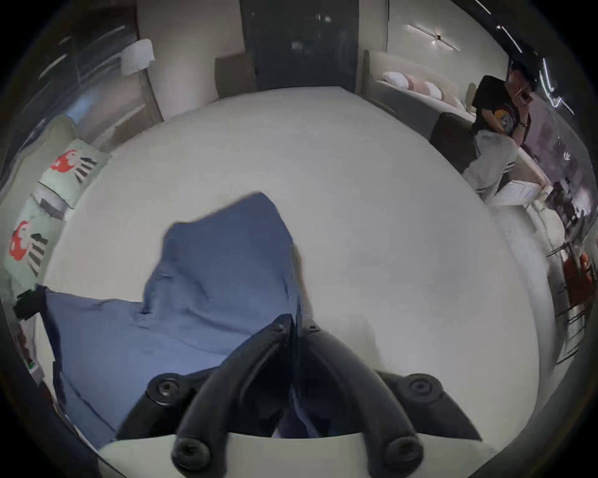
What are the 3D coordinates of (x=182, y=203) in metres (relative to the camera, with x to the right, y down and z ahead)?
(-0.180, -0.057, 0.234)

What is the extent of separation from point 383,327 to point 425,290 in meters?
0.06

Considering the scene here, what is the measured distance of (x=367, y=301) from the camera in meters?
0.15

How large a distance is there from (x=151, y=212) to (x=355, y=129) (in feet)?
1.50

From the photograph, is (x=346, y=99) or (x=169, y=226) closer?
(x=169, y=226)

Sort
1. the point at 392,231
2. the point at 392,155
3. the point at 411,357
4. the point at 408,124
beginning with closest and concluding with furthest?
the point at 411,357 → the point at 392,231 → the point at 392,155 → the point at 408,124

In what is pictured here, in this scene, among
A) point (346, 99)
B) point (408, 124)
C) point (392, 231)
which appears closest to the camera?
point (392, 231)

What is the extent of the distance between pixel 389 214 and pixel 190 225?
25.9cm

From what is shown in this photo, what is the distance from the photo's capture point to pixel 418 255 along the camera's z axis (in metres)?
0.17

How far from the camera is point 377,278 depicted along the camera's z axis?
160 millimetres

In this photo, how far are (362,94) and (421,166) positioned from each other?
2.64 metres

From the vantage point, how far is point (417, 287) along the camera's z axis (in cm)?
15.1

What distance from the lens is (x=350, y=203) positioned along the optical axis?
214 mm

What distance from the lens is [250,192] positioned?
23.3cm

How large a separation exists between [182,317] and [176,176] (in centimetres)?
27.9

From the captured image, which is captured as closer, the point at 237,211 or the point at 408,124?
the point at 237,211

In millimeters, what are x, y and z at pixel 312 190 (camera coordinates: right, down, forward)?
(18, -65, 229)

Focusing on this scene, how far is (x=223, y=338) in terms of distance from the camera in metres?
0.13

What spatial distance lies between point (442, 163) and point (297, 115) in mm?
393

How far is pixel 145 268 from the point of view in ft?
0.57

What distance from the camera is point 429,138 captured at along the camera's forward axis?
3.440 ft

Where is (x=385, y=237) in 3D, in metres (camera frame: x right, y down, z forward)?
(0.097, -0.002, 0.184)

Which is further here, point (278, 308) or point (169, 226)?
point (169, 226)
